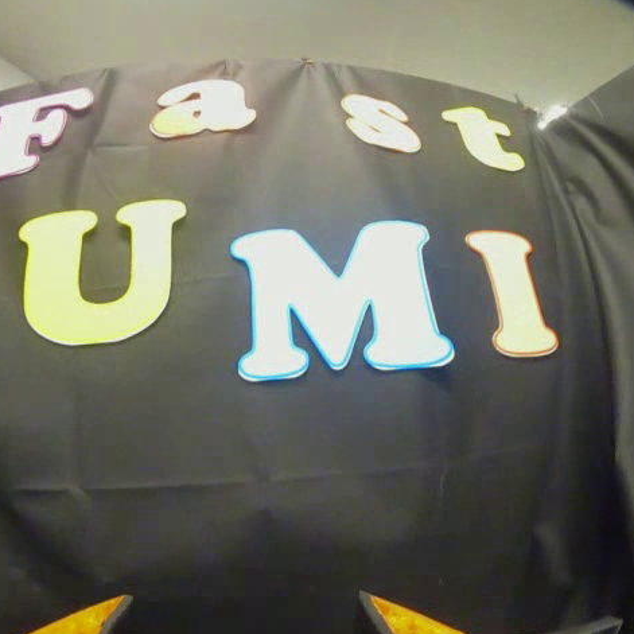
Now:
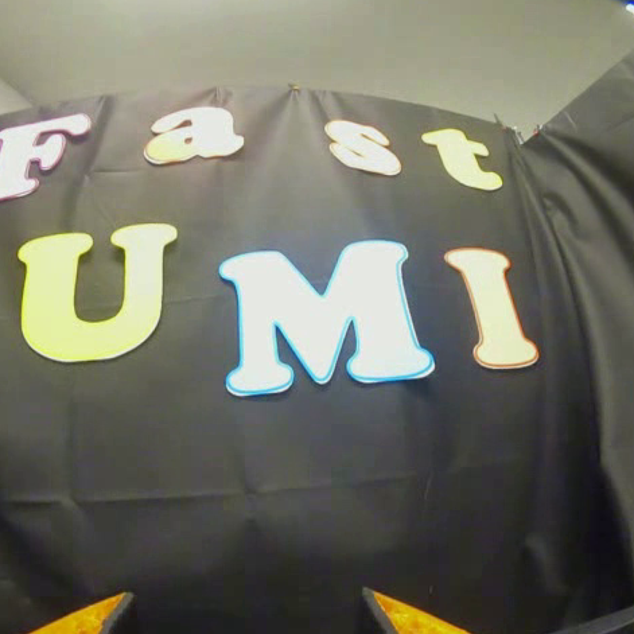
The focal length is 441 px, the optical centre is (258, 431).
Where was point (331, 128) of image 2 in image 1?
[348, 103]
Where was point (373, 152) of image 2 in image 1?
[391, 129]
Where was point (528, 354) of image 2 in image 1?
[547, 342]
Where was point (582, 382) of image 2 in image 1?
[600, 373]
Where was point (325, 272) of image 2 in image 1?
[341, 252]
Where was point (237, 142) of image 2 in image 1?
[249, 115]
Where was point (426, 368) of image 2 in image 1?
[444, 355]
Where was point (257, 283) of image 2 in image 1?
[271, 262]
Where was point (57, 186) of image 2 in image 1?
[58, 161]
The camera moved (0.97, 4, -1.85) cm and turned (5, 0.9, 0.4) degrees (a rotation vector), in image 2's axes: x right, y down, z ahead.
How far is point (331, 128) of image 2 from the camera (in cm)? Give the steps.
Same point in image 1: (348, 103)
Lens distortion: too large to triangulate
Depth by eye: about 80.8 cm
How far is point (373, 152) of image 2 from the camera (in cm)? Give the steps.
Same point in image 1: (391, 129)
Lens distortion: too large to triangulate
Depth by eye: about 80.6 cm
